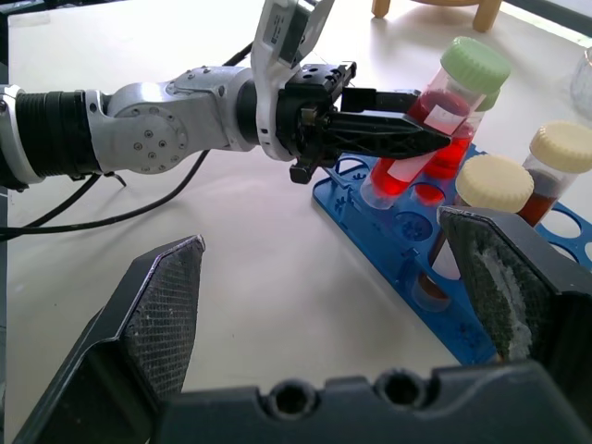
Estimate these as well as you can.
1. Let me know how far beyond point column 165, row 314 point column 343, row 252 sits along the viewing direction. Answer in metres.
0.222 m
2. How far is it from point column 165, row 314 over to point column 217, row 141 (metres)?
0.197 m
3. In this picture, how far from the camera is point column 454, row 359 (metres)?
0.243 m
